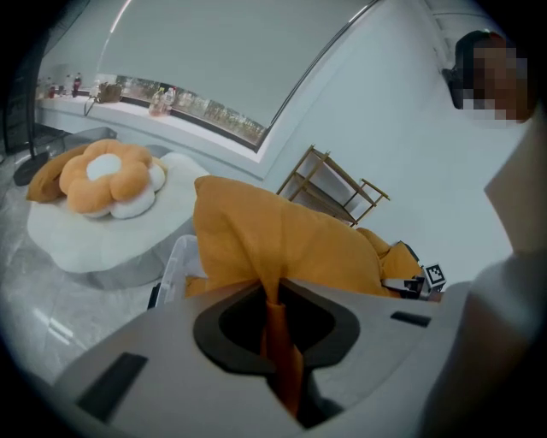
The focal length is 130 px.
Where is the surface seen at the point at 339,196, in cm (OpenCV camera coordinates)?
(67.5, -18.2, 118.5)

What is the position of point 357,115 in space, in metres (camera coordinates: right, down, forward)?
(0.644, -0.739, 0.718)

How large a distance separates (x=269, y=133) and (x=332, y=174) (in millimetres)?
612

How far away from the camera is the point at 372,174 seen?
3.484 ft

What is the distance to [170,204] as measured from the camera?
1.278ft

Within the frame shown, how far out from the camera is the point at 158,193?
37.9cm

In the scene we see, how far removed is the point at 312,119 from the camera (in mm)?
731

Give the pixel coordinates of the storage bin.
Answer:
(174, 261)

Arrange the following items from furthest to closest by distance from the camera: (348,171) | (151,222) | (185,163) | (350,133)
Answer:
(348,171) > (350,133) > (185,163) > (151,222)

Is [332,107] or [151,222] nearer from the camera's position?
[151,222]

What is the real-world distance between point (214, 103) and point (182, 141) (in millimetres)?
383

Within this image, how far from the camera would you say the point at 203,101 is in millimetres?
728

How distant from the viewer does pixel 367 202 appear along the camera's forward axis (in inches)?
43.77

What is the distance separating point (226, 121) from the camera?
0.861m

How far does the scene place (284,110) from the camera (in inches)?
29.59

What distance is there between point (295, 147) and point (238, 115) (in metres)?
0.501

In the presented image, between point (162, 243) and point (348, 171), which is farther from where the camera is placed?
point (348, 171)

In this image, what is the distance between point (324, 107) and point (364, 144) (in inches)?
18.98
